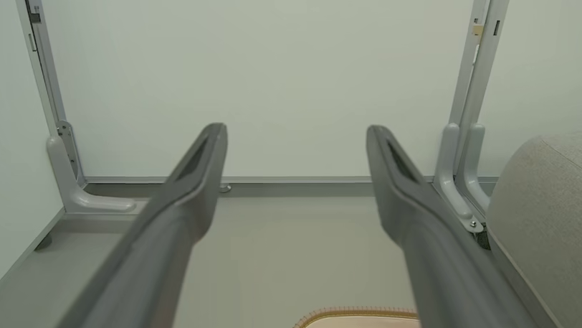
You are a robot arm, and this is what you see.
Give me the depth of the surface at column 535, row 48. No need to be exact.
Relative to the camera, the surface at column 535, row 48 sits at a depth of 80 cm.

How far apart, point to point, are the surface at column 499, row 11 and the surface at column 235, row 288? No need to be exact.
In the real scene, the surface at column 499, row 11 and the surface at column 235, row 288 are separated by 83 cm, point to point.

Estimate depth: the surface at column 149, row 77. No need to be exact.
Along the camera's viewing axis, the surface at column 149, row 77 is 78 cm out.

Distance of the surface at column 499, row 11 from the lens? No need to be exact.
Measured from the camera, the surface at column 499, row 11 is 75 cm away.

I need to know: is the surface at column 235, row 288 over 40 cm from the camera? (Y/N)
Y

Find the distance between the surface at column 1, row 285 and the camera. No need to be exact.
The estimated depth of the surface at column 1, row 285 from the camera is 62 cm.

